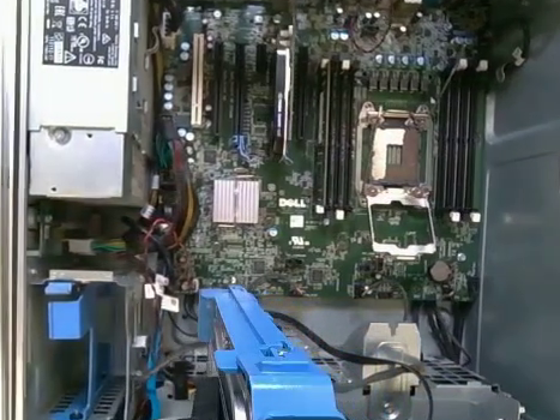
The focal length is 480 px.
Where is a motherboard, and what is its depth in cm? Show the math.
Location: (329, 120)
Edges: (318, 295), (326, 4)
Apparent size = √((326 - 318)² + (295 - 4)²) = 291 px
Physical size ≈ 29.1 cm
Depth = focal length · physical size / apparent size = 480 · 29.1 / 291 = 48.0 cm
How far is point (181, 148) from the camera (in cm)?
40.1
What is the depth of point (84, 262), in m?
0.38
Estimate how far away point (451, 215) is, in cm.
46.7
